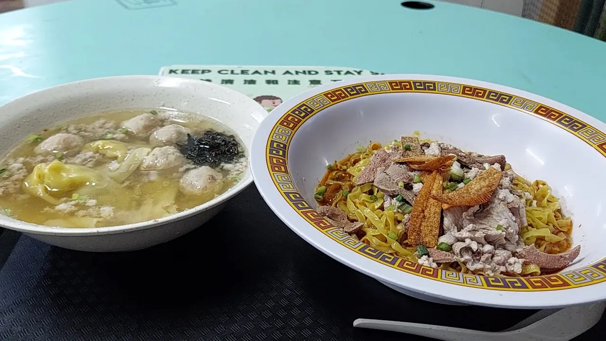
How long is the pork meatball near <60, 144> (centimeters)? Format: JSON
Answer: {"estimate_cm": 3.2}
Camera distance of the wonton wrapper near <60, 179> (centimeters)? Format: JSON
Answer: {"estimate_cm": 33.7}
